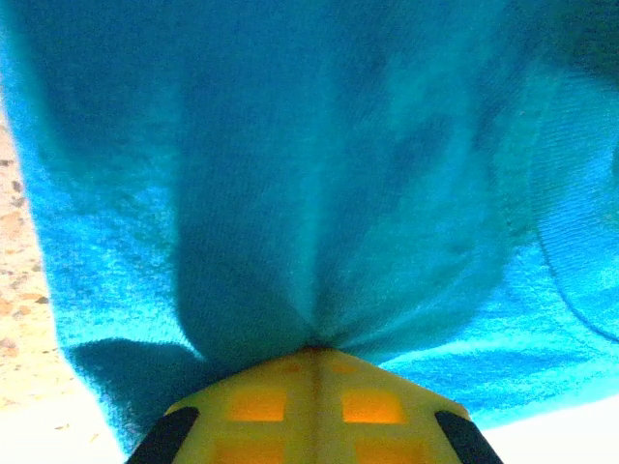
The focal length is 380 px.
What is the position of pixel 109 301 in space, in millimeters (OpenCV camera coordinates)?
(-40, 14, 74)

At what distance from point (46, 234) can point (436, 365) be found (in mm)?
98

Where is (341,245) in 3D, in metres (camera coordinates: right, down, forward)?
(0.007, 0.003, 0.084)

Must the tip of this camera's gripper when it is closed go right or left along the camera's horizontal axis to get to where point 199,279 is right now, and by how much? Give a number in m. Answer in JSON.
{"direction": "left", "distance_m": 0.024}

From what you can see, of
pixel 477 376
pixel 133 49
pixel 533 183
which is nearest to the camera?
pixel 133 49

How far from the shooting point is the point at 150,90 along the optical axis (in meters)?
0.064

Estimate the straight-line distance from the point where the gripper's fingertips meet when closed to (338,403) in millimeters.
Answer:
28

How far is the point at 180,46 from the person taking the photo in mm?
63

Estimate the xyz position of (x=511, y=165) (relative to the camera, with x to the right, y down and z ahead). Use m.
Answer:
(0.048, -0.016, 0.089)

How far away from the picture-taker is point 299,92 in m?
0.070

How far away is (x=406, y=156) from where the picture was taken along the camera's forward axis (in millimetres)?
81

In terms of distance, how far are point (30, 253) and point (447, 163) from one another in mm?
86

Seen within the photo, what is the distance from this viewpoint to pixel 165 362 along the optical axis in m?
0.082

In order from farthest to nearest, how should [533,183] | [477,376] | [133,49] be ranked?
[477,376] → [533,183] → [133,49]

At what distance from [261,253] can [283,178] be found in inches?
0.65

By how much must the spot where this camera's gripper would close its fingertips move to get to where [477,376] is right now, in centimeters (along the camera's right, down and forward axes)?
(4.9, 0.9, 1.9)

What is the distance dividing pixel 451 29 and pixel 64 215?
81 millimetres

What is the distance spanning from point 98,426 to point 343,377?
60 mm

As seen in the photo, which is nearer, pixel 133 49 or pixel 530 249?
pixel 133 49

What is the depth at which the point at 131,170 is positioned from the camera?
6.8 centimetres

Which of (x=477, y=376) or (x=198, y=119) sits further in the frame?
(x=477, y=376)

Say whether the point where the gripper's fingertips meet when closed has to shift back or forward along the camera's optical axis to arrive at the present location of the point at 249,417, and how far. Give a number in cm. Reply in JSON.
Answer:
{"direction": "back", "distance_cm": 2.3}

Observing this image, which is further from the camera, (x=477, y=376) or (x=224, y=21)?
(x=477, y=376)

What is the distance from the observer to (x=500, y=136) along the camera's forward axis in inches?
3.37

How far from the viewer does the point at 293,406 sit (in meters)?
0.065

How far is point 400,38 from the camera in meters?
0.071
